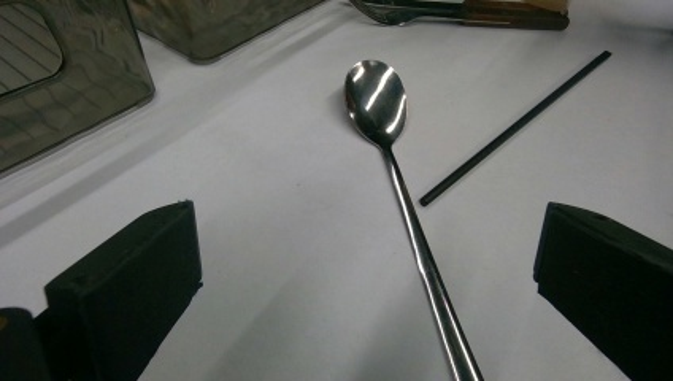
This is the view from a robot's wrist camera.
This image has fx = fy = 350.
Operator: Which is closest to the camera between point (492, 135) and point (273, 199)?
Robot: point (273, 199)
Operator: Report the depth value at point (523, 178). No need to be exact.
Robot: 18 centimeters
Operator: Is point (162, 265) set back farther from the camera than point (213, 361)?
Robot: no
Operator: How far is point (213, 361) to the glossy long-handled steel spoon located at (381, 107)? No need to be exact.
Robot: 14 centimeters
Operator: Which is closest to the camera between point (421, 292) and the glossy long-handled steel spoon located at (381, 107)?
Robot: point (421, 292)
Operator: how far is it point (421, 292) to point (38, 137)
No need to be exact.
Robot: 17 centimeters
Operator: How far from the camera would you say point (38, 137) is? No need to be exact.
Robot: 15 centimeters
